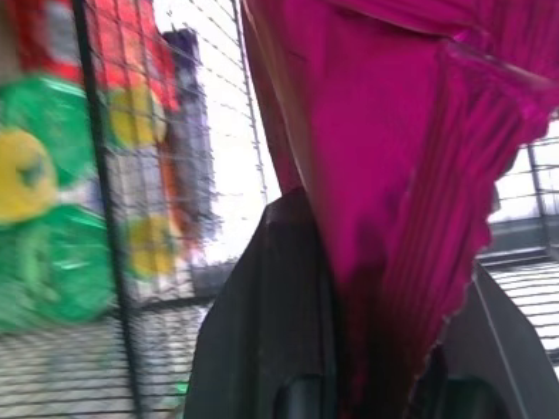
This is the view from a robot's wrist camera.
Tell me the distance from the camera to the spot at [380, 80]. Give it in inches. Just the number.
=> 2.5
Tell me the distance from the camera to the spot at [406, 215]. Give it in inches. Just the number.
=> 2.5
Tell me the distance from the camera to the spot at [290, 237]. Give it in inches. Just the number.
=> 2.9
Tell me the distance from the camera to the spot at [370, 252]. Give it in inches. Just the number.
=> 2.6
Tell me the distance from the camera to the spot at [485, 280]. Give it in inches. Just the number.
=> 2.7
